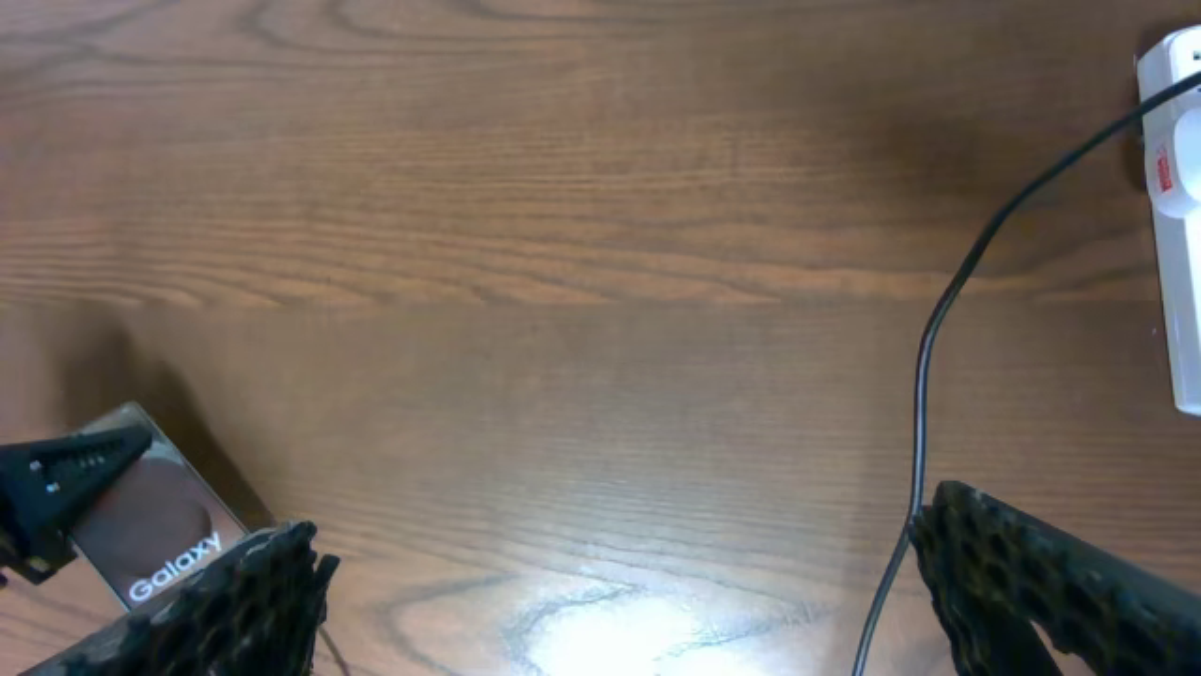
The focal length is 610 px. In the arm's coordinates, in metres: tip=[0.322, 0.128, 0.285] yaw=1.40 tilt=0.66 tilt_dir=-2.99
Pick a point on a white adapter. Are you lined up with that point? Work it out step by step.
White adapter: at (1170, 62)
Going straight down, the gripper lands at: (711, 484)
Gap right in the picture ≈ 0.248 m
Gap up in the picture ≈ 0.221 m
Picture right, in the arm's axes = (cos(yaw), sin(yaw)) = (cos(1.40), sin(1.40)) = (0.170, 0.985)
Picture up, in the arm's axes = (-sin(yaw), cos(yaw)) = (-0.985, 0.170)
Move = gap right × picture right + gap up × picture up = 0.248 × (0.170, 0.985) + 0.221 × (-0.985, 0.170) = (-0.176, 0.282) m
Target = tip + move = (0.322, 0.128) + (-0.176, 0.282) = (0.146, 0.410) m
Length of the move = √((-0.176)² + 0.282²) = 0.332 m
Lined up (within 0.02 m)? 0.332 ≥ 0.02, so no
